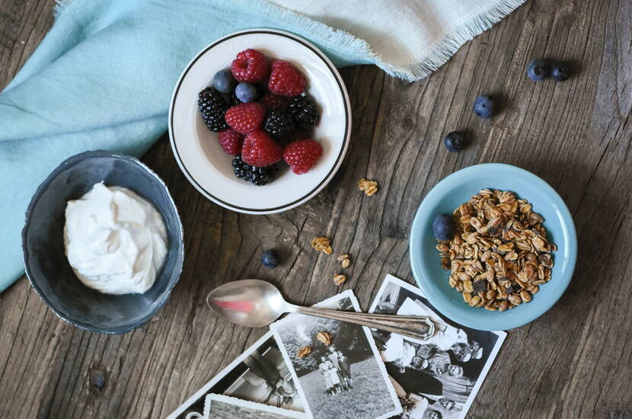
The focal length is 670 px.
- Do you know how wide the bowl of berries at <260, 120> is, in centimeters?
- 13.7 centimeters
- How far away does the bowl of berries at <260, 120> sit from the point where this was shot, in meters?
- 0.487 meters
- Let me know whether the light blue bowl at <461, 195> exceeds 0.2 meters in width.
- Nope
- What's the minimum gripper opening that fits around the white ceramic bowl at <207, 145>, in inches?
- 5.4 inches
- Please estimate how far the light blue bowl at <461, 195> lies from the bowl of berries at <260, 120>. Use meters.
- 0.161 meters
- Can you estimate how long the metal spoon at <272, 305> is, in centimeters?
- 18.1 centimeters
